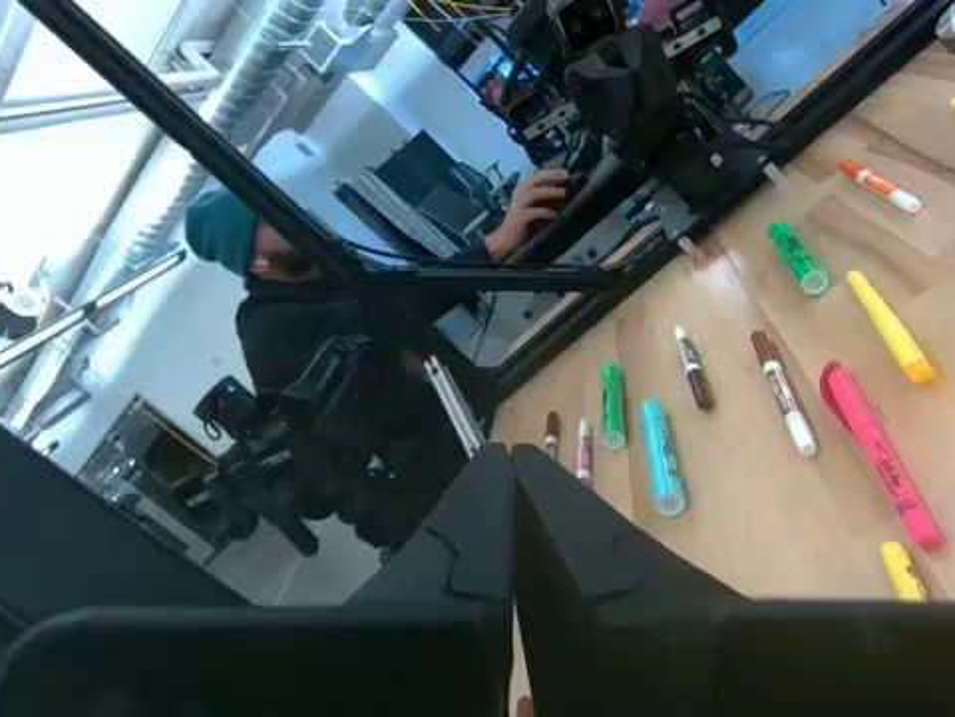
1. gripper to the thick yellow marker at (902,347): go left or go right?
Easy: right.
2. Ignoring left-right and up-down, how far ahead of the fingers along the tool axis is the thick yellow marker at (902,347)?
About 0.218 metres, forward only.
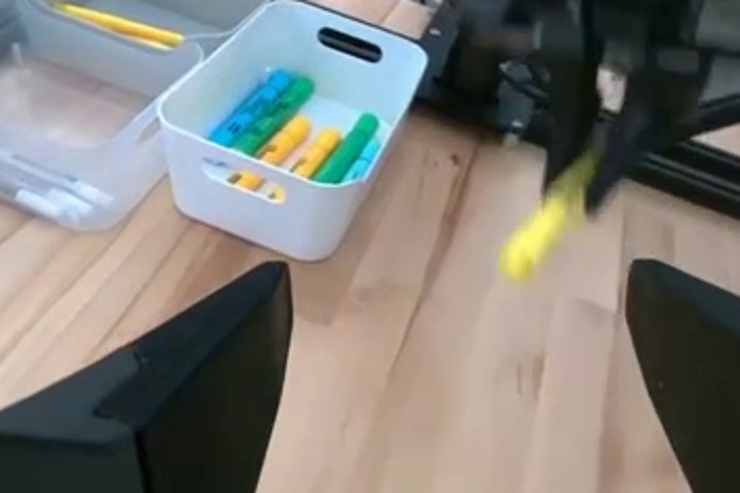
3. gripper to the orange marker at (296,132): go left or go right?
Easy: left.
4. Ignoring left-right and up-down, how far ahead of the fingers along the tool axis is the orange marker at (296,132)?
About 0.408 metres, forward only.
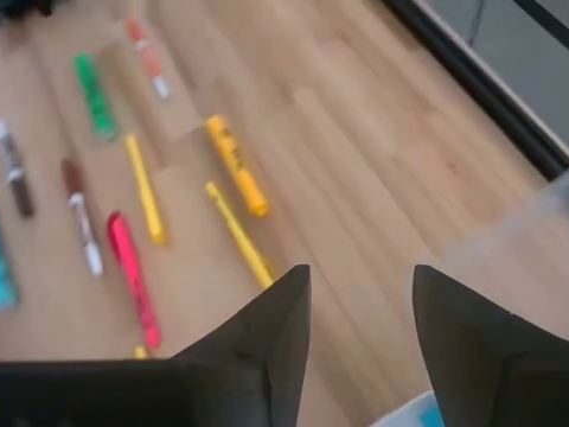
5. gripper to the thin yellow marker at (157,230): go left or go right?
Easy: left.
6. Ignoring left-right and up-down, how far ahead of the fingers along the tool axis is the thin yellow marker at (157,230)?
About 0.235 metres, forward only.
